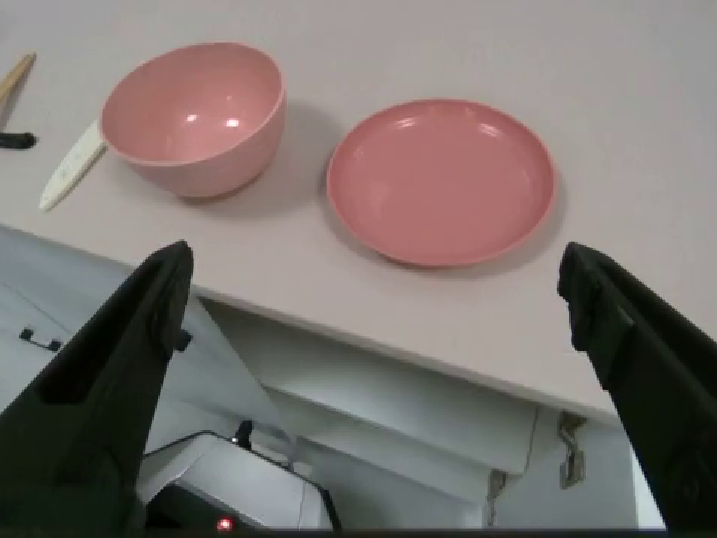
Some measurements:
is the pink bowl thinner than 40 cm across
Answer:
yes
What depth would a depth sensor at the camera report for the white knife, in centimeters?
Answer:
44.1
From this vantage point, how far off is the pink plate, in centimeters?
Answer:
38.8
distance camera the pink bowl
[centimeters]
Answer:
42.8
Estimate, in the real 3D scene, the distance from the pink plate to the white knife. [centimeters]
Answer:
33.0
